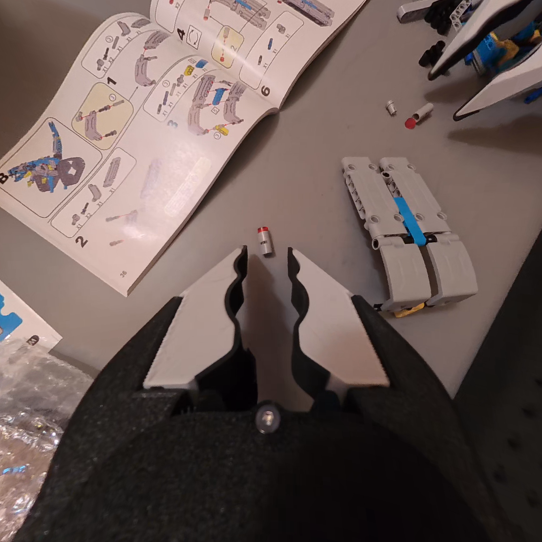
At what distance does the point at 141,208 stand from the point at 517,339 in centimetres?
27.5

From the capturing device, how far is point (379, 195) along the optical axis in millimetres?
155

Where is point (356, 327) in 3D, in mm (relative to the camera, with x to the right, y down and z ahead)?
(30, 20, 80)

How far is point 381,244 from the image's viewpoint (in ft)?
0.445

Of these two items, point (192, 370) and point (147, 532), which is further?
point (192, 370)

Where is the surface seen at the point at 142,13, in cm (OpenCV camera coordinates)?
(-10.5, -21.2, 18.7)

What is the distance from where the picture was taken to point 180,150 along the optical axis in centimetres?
16.0

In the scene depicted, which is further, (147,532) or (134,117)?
(134,117)

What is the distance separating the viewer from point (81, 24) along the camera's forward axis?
18.1 centimetres

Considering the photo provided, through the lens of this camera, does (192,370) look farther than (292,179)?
No

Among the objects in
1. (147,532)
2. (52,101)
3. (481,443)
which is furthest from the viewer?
(52,101)

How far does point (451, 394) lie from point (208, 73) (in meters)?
0.288

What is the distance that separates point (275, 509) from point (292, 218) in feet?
0.511

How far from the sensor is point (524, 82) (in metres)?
0.147

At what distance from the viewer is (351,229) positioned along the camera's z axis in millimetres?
174

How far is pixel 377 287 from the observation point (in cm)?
16.9

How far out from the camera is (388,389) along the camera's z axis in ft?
0.202

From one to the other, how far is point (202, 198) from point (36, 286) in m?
0.123

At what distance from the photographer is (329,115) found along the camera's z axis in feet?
0.612

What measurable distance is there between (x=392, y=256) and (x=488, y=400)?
11.7 cm

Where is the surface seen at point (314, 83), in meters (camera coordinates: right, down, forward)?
(0.037, -0.157, 0.190)

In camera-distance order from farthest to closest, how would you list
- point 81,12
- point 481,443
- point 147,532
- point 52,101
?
point 81,12
point 52,101
point 481,443
point 147,532

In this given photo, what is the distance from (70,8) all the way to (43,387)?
28.1cm
